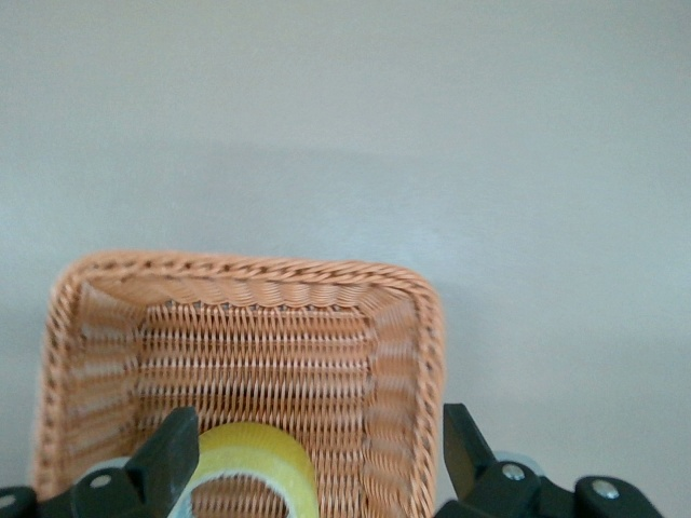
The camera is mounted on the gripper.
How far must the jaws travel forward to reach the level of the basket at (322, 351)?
0.153 meters or so.
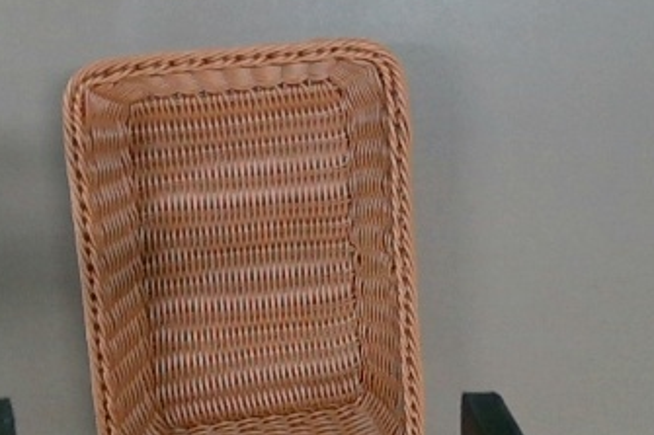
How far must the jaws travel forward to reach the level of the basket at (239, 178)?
0.436 meters or so.
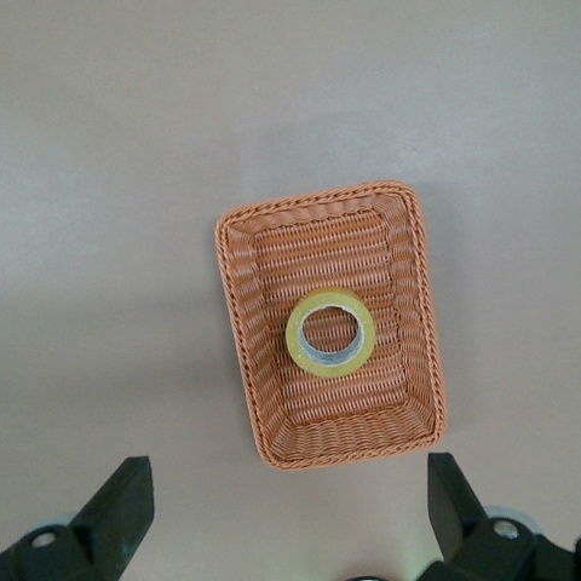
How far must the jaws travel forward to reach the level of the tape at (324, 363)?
0.423 meters or so.
